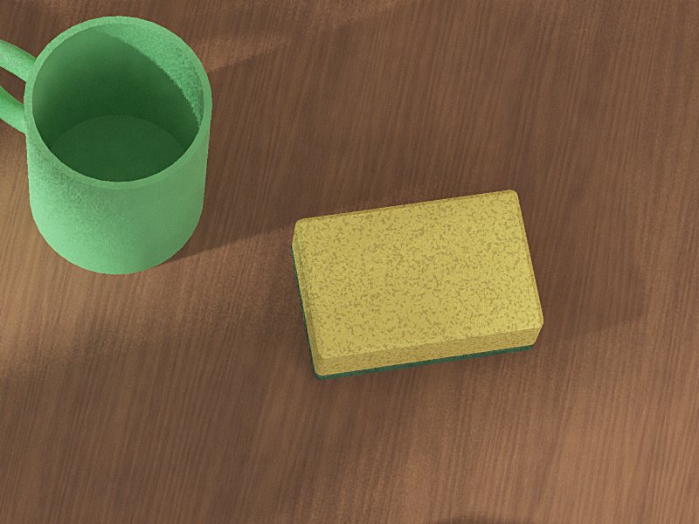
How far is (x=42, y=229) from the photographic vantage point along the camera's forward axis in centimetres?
123.0

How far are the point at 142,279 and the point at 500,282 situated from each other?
147mm

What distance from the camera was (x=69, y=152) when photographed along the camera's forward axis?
124.6 centimetres

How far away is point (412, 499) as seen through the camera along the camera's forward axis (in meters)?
1.211

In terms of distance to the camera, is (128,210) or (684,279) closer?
(128,210)

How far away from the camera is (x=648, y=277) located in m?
1.251

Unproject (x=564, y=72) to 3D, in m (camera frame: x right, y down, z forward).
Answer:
(0.091, -0.080, 1.280)

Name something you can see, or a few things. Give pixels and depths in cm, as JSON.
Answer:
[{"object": "sponge", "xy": [416, 285], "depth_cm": 120.8}]

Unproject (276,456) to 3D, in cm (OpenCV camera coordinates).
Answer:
(-2.9, 7.8, 121.3)

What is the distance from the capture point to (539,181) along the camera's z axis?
126.2 cm

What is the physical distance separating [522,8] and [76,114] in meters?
0.198

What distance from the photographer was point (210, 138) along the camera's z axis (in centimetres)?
125.7

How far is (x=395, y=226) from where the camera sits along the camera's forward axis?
1.215 metres

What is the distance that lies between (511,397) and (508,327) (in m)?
0.037

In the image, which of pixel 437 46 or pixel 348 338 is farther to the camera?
pixel 437 46

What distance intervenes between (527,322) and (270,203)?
0.122 metres

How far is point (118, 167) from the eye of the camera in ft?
4.085
